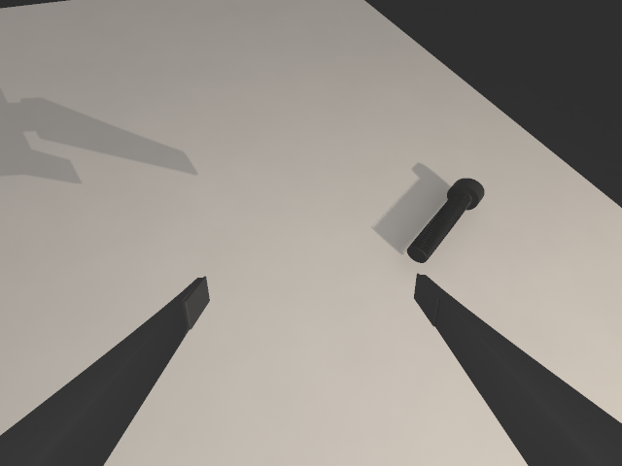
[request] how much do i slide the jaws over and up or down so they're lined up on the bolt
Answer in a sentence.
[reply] Correction is 5.0 in right and 0.0 in up.
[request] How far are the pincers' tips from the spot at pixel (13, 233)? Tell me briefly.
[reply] About 11.1 in.
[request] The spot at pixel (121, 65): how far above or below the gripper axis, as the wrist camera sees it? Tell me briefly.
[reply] A correction of 6.6 in up.
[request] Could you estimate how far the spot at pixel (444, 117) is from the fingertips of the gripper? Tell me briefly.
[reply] 13.6 in in a straight line.
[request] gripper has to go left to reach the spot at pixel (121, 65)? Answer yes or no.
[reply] Yes.
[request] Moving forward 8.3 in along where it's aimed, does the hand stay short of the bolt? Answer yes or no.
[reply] No.
